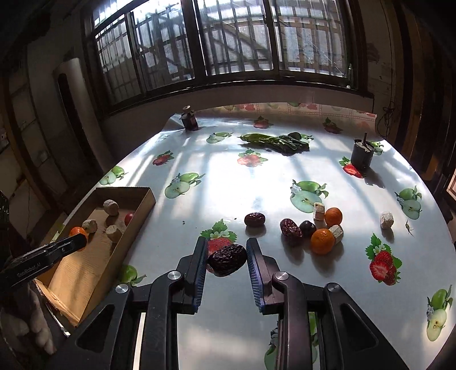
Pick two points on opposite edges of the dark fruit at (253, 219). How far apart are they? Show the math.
Physical span ≈ 3.1 cm
Edge pixels: (244, 219), (265, 219)
Span in the image = 265 − 244 = 21 px
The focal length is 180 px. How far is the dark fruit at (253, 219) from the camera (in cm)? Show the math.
Depth = focal length × physical span ÷ span in the image = 180 × 3.1 ÷ 21 = 26.6 cm
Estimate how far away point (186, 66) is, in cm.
117.3
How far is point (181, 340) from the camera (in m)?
0.149
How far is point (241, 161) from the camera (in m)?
0.416
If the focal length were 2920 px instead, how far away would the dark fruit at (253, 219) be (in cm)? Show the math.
Depth = focal length × physical span ÷ span in the image = 2920 × 3.1 ÷ 21 = 431.0 cm
